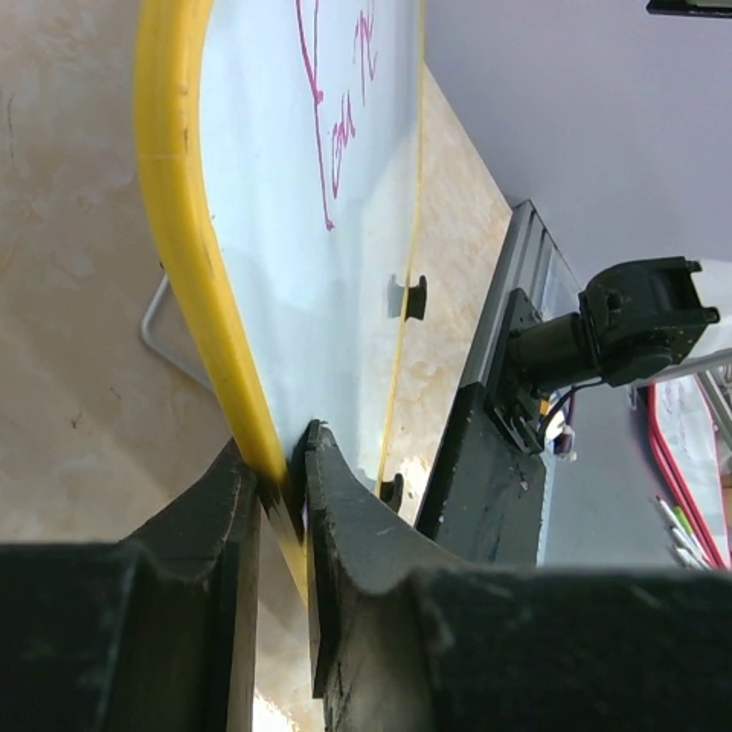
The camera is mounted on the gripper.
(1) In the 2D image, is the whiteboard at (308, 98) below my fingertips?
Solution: No.
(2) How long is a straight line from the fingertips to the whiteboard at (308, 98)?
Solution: Approximately 7.9 centimetres.
